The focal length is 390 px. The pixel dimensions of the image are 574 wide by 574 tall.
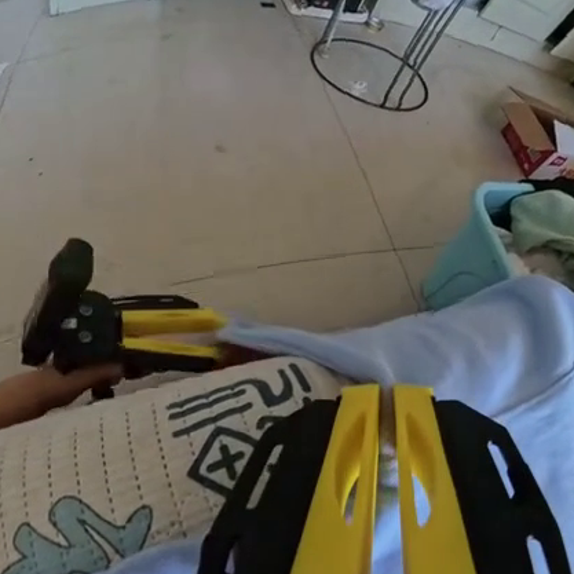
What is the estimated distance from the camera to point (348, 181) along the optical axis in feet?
3.097

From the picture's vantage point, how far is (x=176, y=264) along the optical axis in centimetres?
77.3

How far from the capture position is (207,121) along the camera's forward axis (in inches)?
37.97

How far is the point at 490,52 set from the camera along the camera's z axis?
151.0 centimetres

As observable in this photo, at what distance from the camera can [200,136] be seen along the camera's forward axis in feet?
3.077

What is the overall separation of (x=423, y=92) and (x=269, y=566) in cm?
140.4

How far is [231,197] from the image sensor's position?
86.6cm

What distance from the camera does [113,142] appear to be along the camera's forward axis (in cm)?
89.9

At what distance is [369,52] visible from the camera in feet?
4.069

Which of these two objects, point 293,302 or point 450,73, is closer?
point 293,302

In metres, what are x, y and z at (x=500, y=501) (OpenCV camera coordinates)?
(0.042, 0.042, 0.061)

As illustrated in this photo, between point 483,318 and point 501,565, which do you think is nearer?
point 501,565

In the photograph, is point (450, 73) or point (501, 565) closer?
point (501, 565)

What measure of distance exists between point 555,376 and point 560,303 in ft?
0.224

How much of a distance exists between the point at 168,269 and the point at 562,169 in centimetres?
117.4

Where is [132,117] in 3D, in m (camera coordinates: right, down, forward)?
(-0.394, -0.432, 0.943)

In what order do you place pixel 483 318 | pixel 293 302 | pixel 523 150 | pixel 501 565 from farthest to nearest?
pixel 523 150
pixel 293 302
pixel 483 318
pixel 501 565

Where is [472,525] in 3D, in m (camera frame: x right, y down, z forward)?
(0.034, 0.044, 0.058)

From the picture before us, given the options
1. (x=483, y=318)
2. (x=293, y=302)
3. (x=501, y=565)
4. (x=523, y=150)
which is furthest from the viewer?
(x=523, y=150)

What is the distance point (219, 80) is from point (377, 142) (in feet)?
1.526

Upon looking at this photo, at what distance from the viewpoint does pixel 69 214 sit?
31.41 inches

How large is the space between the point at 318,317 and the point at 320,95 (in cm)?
68.1
